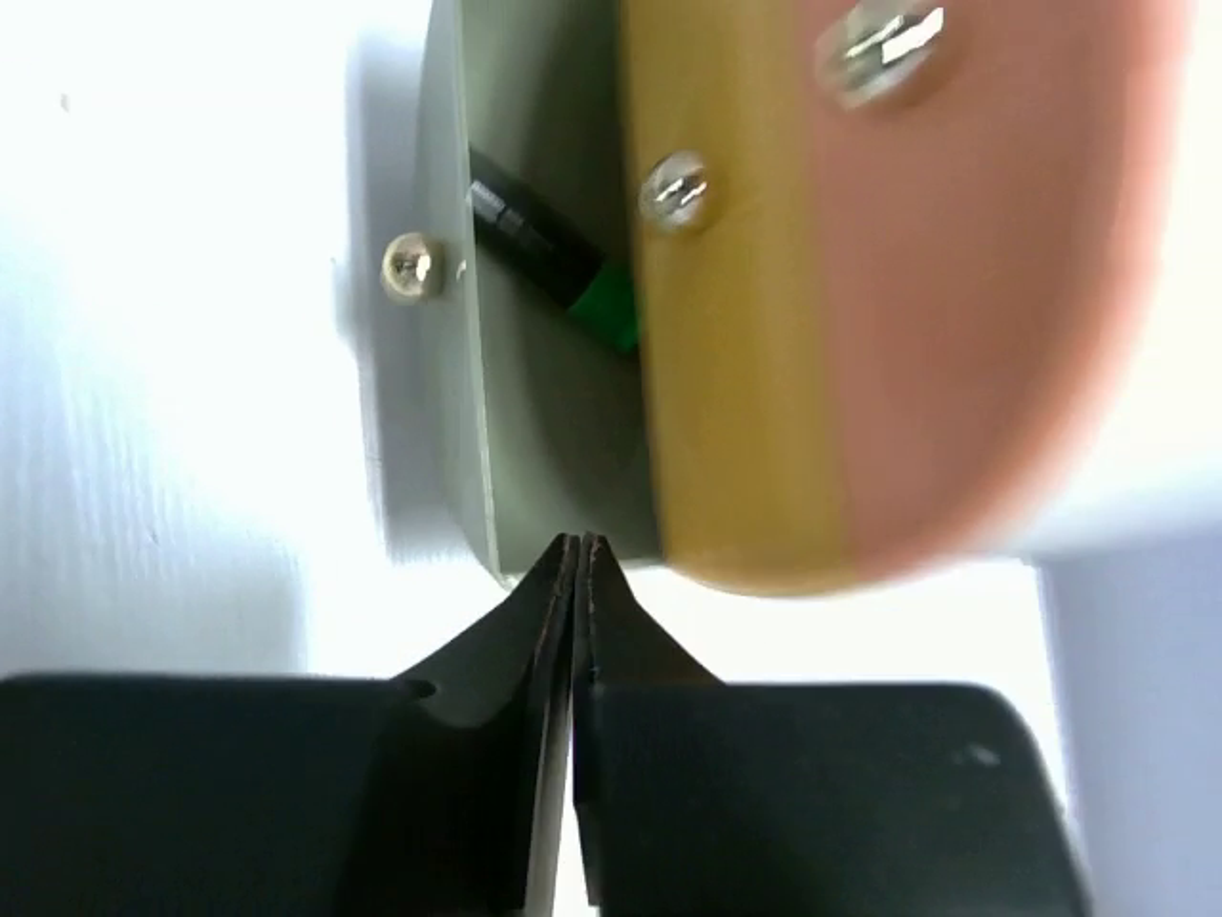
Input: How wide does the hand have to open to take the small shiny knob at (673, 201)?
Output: roughly 2.0 centimeters
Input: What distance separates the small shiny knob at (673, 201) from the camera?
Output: Roughly 21.1 centimeters.
